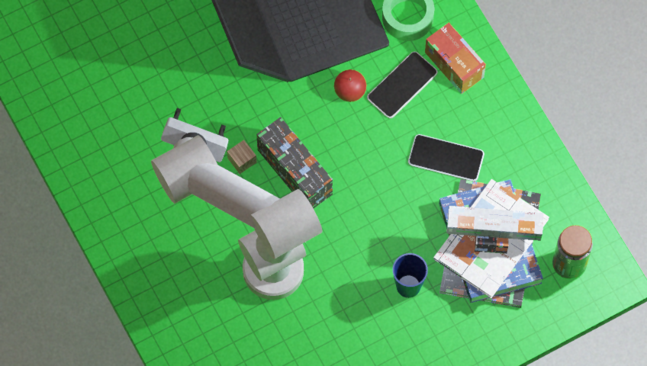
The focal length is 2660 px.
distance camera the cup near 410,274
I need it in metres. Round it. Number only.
5.4
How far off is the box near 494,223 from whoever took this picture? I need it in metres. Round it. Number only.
5.3
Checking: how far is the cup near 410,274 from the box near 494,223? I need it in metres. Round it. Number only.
0.2
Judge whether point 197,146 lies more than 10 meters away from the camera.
no
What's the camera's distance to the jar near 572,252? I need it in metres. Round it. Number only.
5.3
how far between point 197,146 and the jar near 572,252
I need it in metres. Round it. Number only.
0.8
